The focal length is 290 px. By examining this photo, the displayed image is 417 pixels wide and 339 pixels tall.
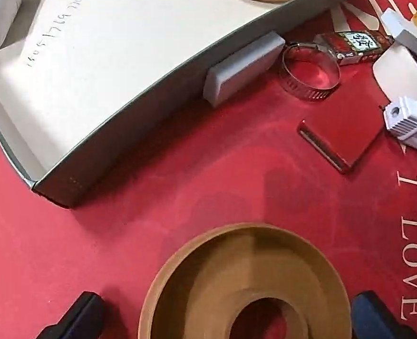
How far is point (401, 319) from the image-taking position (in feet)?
0.359

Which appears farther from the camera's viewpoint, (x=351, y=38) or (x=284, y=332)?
(x=351, y=38)

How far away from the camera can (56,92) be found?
140mm

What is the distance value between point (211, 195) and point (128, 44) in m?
0.099

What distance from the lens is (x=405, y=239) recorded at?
126 mm

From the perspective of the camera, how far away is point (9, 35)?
15.9 centimetres

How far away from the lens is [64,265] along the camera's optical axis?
0.113 m

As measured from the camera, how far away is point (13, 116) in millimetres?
136

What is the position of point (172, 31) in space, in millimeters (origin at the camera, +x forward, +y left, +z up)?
(157, 21, 81)

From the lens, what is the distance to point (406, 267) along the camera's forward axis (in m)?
0.120

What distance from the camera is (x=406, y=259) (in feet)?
0.401

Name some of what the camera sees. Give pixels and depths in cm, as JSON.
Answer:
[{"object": "tray", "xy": [53, 172], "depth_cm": 9.3}]

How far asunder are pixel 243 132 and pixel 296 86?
4.1cm

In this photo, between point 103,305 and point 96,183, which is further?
point 96,183

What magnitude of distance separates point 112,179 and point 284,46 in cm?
12.0

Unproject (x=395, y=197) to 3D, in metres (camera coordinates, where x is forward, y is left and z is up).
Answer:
(0.136, -0.101, -0.012)

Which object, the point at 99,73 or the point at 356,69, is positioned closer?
the point at 99,73

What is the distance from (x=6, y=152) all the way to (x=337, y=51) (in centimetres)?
18.4
